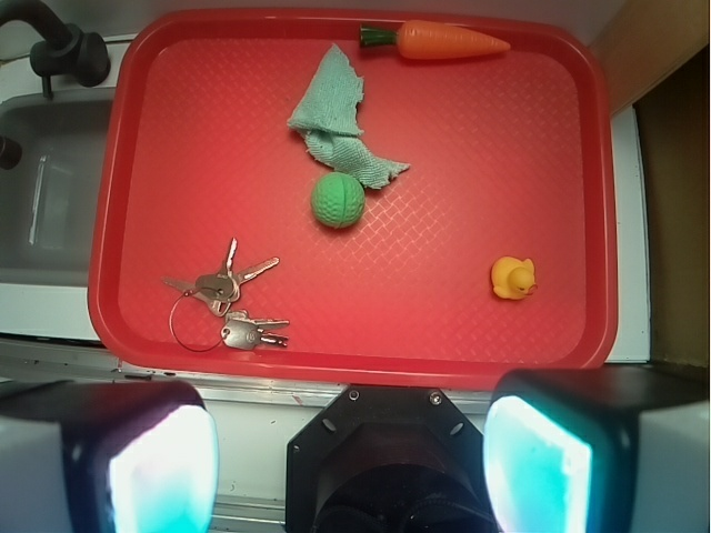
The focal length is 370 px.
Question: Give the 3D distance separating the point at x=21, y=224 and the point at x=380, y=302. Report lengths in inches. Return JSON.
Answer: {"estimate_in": 13.4}

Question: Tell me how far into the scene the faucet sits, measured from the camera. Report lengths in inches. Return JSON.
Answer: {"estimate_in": 11.4}

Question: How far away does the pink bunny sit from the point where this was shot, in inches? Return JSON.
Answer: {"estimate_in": null}

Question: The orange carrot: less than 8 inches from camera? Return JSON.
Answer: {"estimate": false}

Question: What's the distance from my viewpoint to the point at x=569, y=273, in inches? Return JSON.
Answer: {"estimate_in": 11.8}

